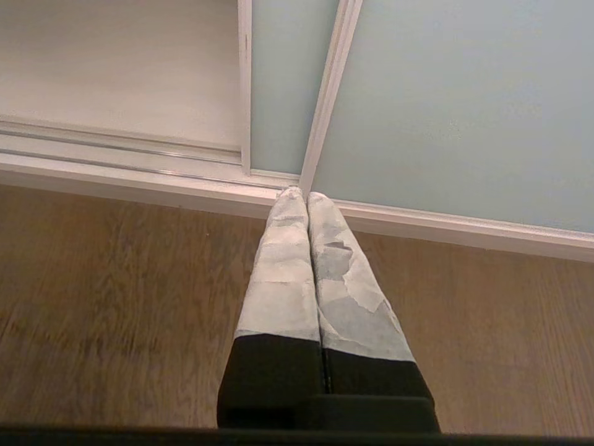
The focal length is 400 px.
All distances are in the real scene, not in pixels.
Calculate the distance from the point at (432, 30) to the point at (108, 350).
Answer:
about 65.9 cm
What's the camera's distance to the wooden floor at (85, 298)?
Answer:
about 67.6 cm
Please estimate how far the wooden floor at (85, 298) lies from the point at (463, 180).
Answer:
about 67.3 cm
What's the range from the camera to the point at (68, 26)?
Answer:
about 82.1 cm
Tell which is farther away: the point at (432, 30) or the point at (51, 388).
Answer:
the point at (51, 388)
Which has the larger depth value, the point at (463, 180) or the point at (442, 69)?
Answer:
the point at (463, 180)
